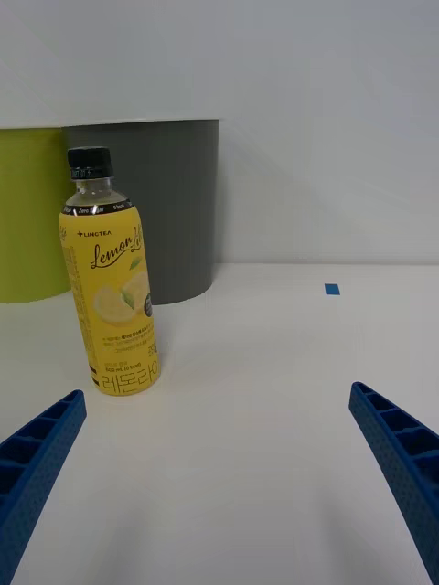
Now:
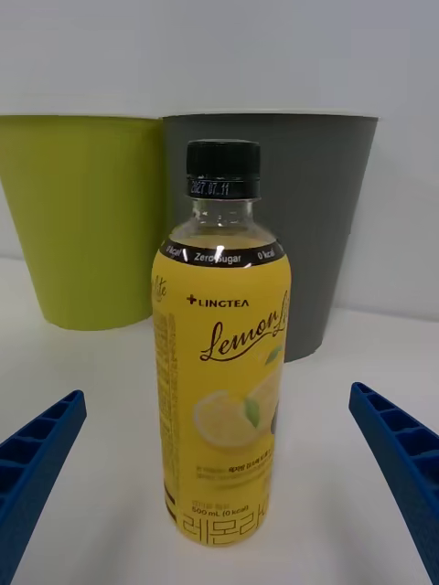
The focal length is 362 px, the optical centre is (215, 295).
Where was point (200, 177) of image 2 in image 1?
[77, 168]
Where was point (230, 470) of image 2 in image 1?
[122, 337]
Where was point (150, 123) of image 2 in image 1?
[52, 131]
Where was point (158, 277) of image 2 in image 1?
[61, 226]
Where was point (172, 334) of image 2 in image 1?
[74, 256]
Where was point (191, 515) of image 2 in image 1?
[106, 374]
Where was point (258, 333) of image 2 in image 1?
[120, 249]
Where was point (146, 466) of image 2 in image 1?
[79, 368]
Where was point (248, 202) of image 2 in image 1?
[107, 179]
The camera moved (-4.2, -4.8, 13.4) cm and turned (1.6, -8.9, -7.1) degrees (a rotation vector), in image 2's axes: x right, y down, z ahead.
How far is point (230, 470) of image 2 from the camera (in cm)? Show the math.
Same point in image 1: (122, 337)
Lens distortion: small
Without the rotation = (122, 337) rotated by (-1.6, 8.9, 7.1) degrees = (175, 338)
Parallax in y = 338 − 470 = -132 px
Pixels from centre = 338 − 295 = 43 px
Depth = (focal length × move down − pixels from centre × move ahead) / parallax = (362 × (-4.8) − 43 × 13.4) / (-132) = (-1737.6 − 576.2) / (-132) = -2313.8 / (-132) = 17.5 cm
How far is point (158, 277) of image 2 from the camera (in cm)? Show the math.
Same point in image 1: (61, 226)
Lens distortion: small
Without the rotation = (61, 226) rotated by (-1.6, 8.9, 7.1) degrees = (133, 225)
Parallax in y = 225 − 277 = -52 px
Pixels from centre = 225 − 295 = -70 px
Depth = (focal length × move down − pixels from centre × move ahead) / parallax = (362 × (-4.8) − (-70) × 13.4) / (-52) = (-1737.6 − (-938)) / (-52) = -799.6 / (-52) = 15.4 cm
